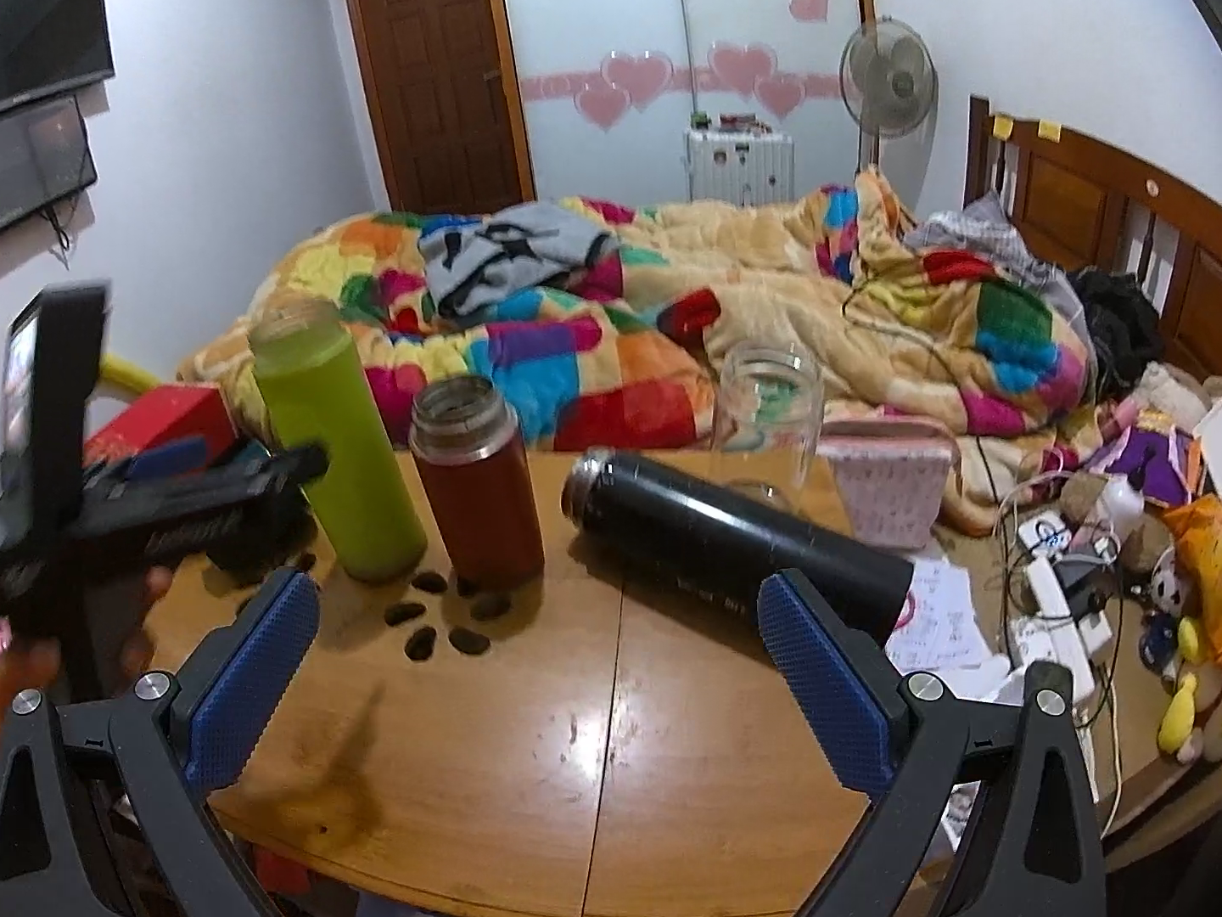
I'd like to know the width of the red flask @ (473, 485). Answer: 5.8 cm
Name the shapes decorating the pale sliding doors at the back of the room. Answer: Pink hearts
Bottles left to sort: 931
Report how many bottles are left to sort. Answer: There are 931 bottles left to sort.
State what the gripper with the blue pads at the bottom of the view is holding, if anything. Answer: Its jaws are open and it is not holding anything.
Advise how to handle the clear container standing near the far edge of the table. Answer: Grip it gently around its sides and keep it upright, as it may be breakable.
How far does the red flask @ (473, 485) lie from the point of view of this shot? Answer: 26.9 cm
